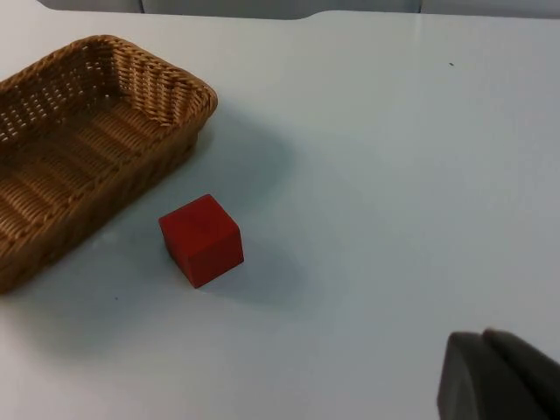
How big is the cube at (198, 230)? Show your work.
True size ≈ 6.7 cm
Opposite edges: (185, 204), (221, 274)
Size in the image = √((221 - 185)² + (274 - 204)²) = 79 px
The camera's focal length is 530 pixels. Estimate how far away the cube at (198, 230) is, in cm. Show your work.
Depth = focal length × true size / size in the image = 530 × 6.7 / 79 = 44.9 cm
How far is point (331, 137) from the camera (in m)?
0.570
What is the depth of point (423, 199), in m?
0.513
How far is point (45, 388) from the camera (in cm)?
39.7
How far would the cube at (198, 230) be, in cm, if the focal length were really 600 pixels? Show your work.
Depth = focal length × true size / size in the image = 600 × 6.7 / 79 = 50.9 cm
